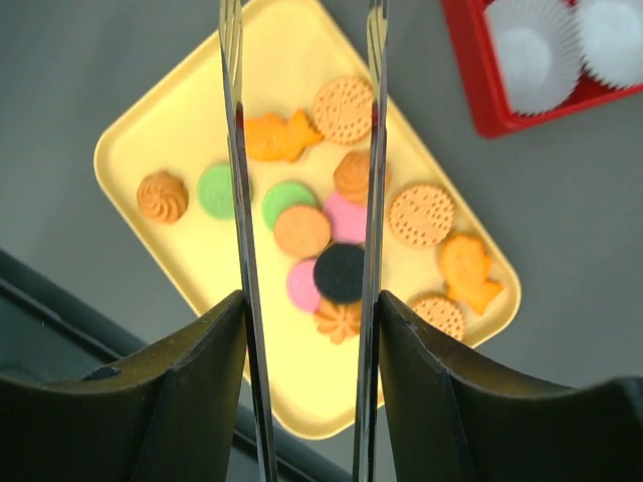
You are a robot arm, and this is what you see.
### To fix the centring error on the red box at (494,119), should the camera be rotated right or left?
right

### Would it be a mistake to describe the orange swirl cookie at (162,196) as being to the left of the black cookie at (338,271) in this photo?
no

